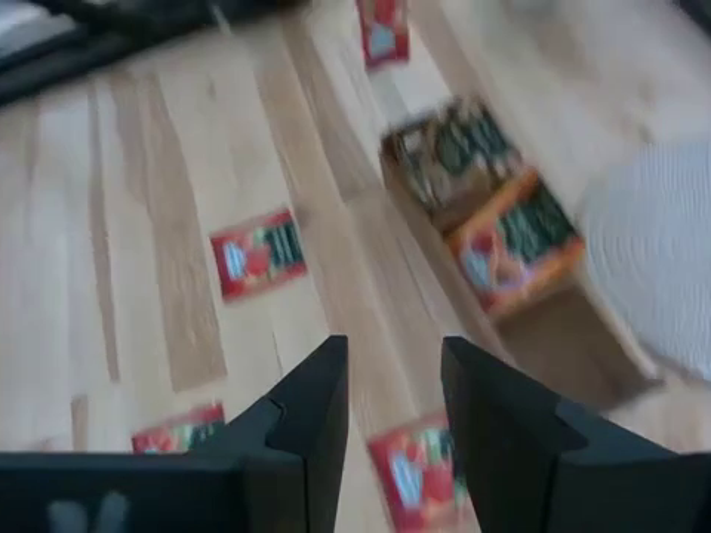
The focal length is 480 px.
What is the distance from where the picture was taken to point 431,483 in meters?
0.316

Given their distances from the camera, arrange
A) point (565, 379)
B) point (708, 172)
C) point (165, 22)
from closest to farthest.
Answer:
point (565, 379), point (708, 172), point (165, 22)

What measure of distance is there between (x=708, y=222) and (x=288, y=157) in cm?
34.6

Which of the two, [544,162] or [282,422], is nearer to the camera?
[282,422]

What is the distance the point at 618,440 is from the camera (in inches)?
2.41

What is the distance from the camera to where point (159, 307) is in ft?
1.340

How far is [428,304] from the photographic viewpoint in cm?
37.2

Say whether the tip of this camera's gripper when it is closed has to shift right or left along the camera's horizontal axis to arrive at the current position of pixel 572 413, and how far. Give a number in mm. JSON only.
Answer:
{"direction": "right", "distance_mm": 22}

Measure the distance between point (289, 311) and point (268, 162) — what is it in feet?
0.505

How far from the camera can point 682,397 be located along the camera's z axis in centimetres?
31.7

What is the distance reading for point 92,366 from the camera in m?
0.395

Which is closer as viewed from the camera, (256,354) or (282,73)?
(256,354)

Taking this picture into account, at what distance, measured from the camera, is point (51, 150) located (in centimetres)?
51.0

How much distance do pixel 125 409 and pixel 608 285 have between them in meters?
0.379

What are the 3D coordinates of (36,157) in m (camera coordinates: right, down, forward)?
(-0.344, -0.118, 0.510)

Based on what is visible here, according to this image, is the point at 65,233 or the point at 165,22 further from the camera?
the point at 165,22

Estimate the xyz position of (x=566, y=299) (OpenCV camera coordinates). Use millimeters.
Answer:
(144, 23, 329)

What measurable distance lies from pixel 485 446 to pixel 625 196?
360 mm

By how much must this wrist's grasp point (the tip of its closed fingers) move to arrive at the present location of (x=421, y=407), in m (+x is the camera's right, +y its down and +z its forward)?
(0.038, 0.081, 0.232)

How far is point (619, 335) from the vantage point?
29.4 cm

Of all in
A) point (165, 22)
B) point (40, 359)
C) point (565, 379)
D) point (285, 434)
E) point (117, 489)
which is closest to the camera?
point (117, 489)

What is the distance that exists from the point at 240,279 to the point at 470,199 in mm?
197

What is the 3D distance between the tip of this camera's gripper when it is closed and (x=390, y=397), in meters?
0.250

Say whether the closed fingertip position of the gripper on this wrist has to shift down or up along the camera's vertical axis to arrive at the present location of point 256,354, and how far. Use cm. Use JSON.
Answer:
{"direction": "down", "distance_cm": 5.0}

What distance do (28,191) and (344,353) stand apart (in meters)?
0.528

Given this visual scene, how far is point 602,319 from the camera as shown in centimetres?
30.2

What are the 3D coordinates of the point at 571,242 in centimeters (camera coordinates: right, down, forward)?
(13.5, -1.5, 30.2)
